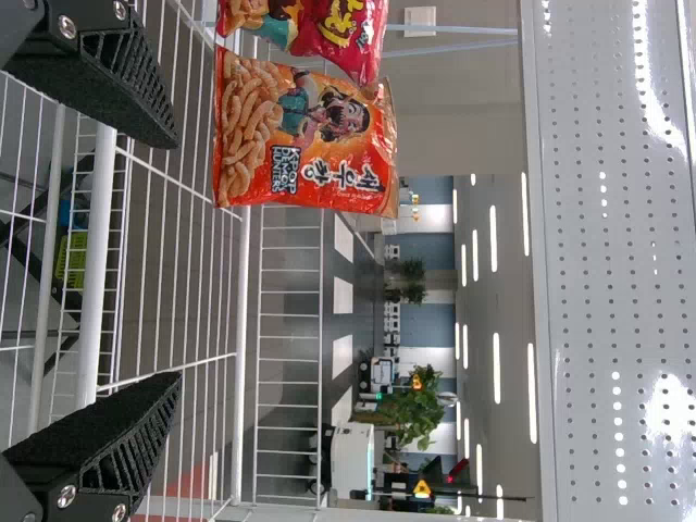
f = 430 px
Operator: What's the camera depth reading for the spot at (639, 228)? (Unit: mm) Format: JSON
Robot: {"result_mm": 475}
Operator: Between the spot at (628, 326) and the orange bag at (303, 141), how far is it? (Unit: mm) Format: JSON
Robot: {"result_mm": 405}
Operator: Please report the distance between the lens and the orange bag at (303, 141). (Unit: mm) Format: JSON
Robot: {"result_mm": 461}
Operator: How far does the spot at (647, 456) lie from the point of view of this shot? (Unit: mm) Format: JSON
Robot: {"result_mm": 447}
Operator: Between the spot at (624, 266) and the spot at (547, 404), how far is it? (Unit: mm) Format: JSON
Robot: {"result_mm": 174}
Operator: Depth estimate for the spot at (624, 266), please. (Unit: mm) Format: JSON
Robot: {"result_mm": 471}
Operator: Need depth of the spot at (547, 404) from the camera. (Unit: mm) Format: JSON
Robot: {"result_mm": 461}
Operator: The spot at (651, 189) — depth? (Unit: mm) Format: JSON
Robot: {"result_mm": 479}
